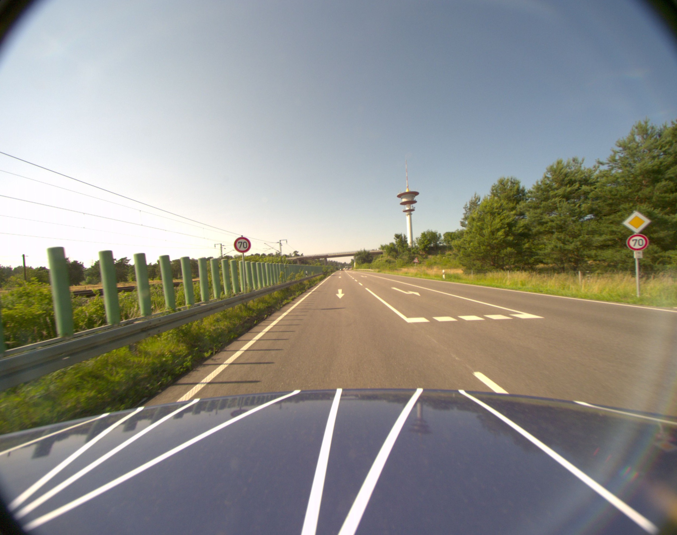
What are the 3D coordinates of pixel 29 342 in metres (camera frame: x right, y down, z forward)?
(-7.04, 1.65, 5.39)

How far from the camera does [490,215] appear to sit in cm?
2449

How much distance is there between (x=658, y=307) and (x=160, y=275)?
1413 centimetres

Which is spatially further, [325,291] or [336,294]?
[325,291]

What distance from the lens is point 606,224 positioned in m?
19.4

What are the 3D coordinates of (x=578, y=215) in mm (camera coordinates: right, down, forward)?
(20388, -4635, 20308)

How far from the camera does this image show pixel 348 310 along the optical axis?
9.05 m

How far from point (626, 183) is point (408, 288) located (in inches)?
723

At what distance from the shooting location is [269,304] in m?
10.6

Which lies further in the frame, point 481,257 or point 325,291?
point 481,257

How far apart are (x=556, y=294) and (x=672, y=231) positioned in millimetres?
11613

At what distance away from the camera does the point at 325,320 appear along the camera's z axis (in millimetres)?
7595

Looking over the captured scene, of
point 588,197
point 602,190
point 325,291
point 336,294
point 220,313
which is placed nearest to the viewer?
point 220,313

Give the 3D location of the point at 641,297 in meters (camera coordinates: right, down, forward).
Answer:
(11.59, 1.06, 9.12)

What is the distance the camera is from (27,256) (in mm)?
26520

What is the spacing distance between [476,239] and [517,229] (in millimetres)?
3530

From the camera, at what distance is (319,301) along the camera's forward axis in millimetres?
12024

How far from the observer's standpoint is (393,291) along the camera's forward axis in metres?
15.4

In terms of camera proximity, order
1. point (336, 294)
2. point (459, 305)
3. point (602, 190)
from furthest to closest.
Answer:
point (602, 190)
point (336, 294)
point (459, 305)

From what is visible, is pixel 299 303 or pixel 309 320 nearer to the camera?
pixel 309 320

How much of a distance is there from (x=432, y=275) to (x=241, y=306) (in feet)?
91.2

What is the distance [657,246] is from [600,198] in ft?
17.9

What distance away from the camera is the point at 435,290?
595 inches
